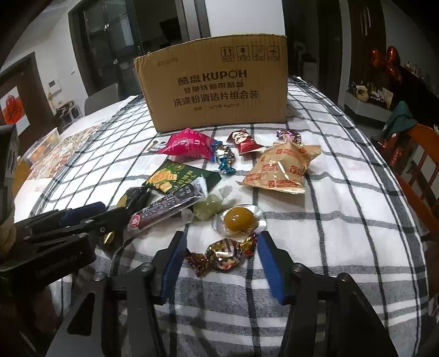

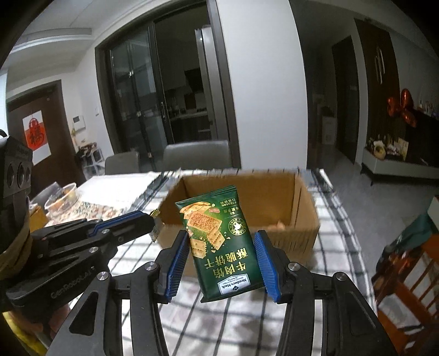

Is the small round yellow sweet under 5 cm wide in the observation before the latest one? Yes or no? yes
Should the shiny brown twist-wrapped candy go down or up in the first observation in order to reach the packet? up
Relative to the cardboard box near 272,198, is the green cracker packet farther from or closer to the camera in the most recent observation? closer
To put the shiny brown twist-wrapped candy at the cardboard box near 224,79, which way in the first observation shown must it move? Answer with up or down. up
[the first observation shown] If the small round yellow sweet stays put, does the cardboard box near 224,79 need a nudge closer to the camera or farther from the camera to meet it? closer
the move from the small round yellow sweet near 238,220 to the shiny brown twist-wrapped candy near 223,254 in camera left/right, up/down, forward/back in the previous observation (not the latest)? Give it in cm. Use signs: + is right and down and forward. [-1.3, +2.4, -1.7]
